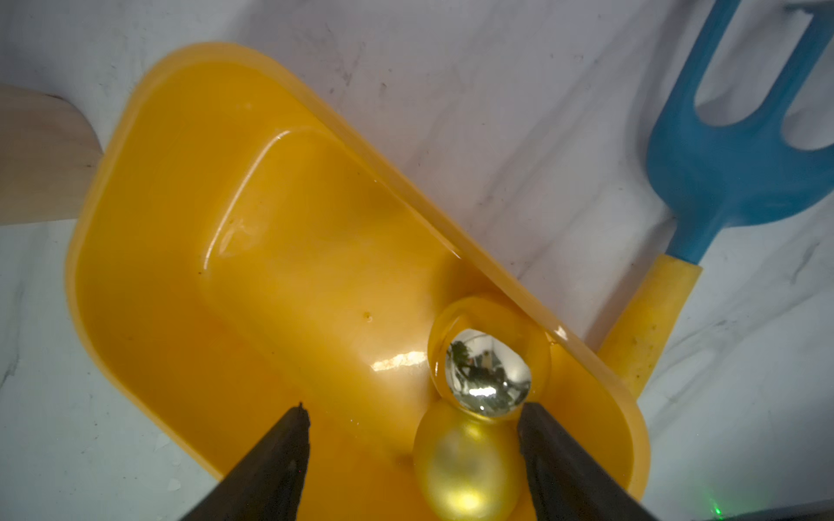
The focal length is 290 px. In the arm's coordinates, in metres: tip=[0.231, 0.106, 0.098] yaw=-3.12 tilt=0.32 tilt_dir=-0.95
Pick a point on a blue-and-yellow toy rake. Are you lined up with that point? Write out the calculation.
Blue-and-yellow toy rake: at (722, 181)
Where the gripper would land: (430, 353)
Error right in the image ≈ 0.119 m
Error up in the image ≈ 0.073 m
Image right, in the arm's axes = (cos(yaw), sin(yaw)) = (cos(-3.12), sin(-3.12)) = (-1.000, -0.022)
Image up, in the arm's axes = (-sin(yaw), cos(yaw)) = (0.022, -1.000)
Move = error right · image right + error up · image up = 0.119 · (-1.000, -0.022) + 0.073 · (0.022, -1.000) = (-0.117, -0.076) m
Target = tip + move = (0.231, 0.106) + (-0.117, -0.076) = (0.114, 0.030) m
Distance to move = √((-0.117)² + (-0.076)²) = 0.140 m
Lined up (within 0.02 m)? 0.140 ≥ 0.02, so no
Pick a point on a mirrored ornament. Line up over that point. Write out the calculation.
Mirrored ornament: at (489, 372)
Where the gripper would land: (430, 353)
Error right in the image ≈ 0.026 m
Error up in the image ≈ -0.003 m
Image right, in the arm's axes = (cos(yaw), sin(yaw)) = (cos(-3.12), sin(-3.12)) = (-1.000, -0.022)
Image up, in the arm's axes = (-sin(yaw), cos(yaw)) = (0.022, -1.000)
Move = error right · image right + error up · image up = 0.026 · (-1.000, -0.022) + (-0.003) · (0.022, -1.000) = (-0.026, 0.002) m
Target = tip + move = (0.231, 0.106) + (-0.026, 0.002) = (0.205, 0.108) m
Distance to move = √((-0.026)² + 0.002²) = 0.026 m
Lined up before the move (within 0.02 m)? 0.026 ≥ 0.02, so no
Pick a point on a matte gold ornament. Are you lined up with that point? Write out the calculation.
Matte gold ornament: at (465, 465)
Where the gripper would land: (430, 353)
Error right in the image ≈ 0.018 m
Error up in the image ≈ -0.042 m
Image right, in the arm's axes = (cos(yaw), sin(yaw)) = (cos(-3.12), sin(-3.12)) = (-1.000, -0.022)
Image up, in the arm's axes = (-sin(yaw), cos(yaw)) = (0.022, -1.000)
Move = error right · image right + error up · image up = 0.018 · (-1.000, -0.022) + (-0.042) · (0.022, -1.000) = (-0.019, 0.042) m
Target = tip + move = (0.231, 0.106) + (-0.019, 0.042) = (0.212, 0.148) m
Distance to move = √((-0.019)² + 0.042²) = 0.046 m
Lined up (within 0.02 m)? 0.046 ≥ 0.02, so no
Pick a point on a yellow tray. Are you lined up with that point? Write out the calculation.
Yellow tray: at (226, 270)
Where the gripper would land: (430, 353)
Error right in the image ≈ -0.141 m
Error up in the image ≈ 0.021 m
Image right, in the arm's axes = (cos(yaw), sin(yaw)) = (cos(-3.12), sin(-3.12)) = (-1.000, -0.022)
Image up, in the arm's axes = (-sin(yaw), cos(yaw)) = (0.022, -1.000)
Move = error right · image right + error up · image up = -0.141 · (-1.000, -0.022) + 0.021 · (0.022, -1.000) = (0.141, -0.018) m
Target = tip + move = (0.231, 0.106) + (0.141, -0.018) = (0.372, 0.088) m
Distance to move = √(0.141² + (-0.018)²) = 0.142 m
Lined up (within 0.02 m)? 0.142 ≥ 0.02, so no
